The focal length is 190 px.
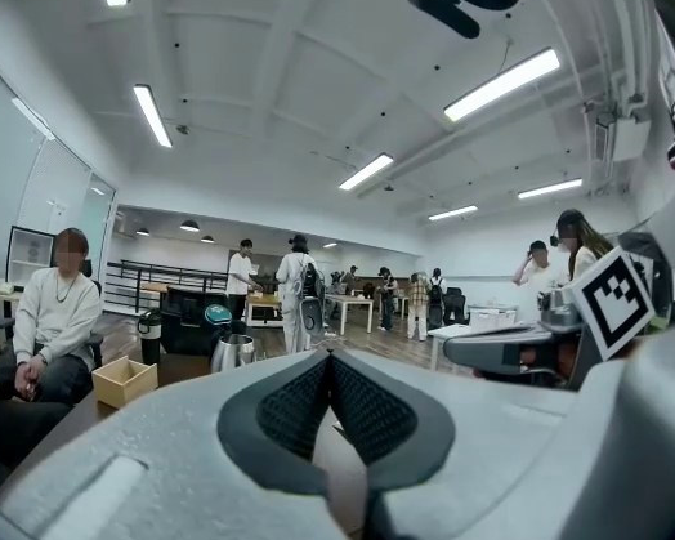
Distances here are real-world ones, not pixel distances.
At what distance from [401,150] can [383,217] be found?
2299 mm

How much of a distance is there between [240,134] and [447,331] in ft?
13.879

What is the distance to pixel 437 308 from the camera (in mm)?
4202

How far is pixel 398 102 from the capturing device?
87.39 inches

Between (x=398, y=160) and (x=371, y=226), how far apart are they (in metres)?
1.989

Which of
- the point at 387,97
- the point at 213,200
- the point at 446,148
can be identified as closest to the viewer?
the point at 387,97

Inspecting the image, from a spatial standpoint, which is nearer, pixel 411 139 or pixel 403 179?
pixel 411 139

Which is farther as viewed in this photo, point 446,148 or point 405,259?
point 405,259

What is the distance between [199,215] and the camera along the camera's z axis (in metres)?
3.307

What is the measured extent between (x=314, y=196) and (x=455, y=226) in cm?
422.1

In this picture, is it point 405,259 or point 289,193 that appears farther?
point 405,259

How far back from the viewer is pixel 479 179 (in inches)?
136.87

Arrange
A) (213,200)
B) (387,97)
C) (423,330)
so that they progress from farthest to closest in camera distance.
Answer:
(423,330)
(213,200)
(387,97)

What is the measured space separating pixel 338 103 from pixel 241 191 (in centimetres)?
258.9

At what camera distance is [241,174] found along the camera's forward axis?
11.983ft

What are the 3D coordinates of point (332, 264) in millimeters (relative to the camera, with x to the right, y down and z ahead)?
(-143, -161, 6124)

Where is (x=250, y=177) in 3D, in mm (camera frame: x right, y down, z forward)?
(-1894, -2013, 3746)

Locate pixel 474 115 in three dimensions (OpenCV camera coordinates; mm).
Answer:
(2046, -2229, 2029)

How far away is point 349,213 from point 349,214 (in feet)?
0.131

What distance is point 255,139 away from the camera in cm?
295.8

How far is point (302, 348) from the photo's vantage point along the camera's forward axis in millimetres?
2345

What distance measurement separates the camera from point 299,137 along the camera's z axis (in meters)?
3.137

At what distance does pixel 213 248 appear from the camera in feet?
16.426
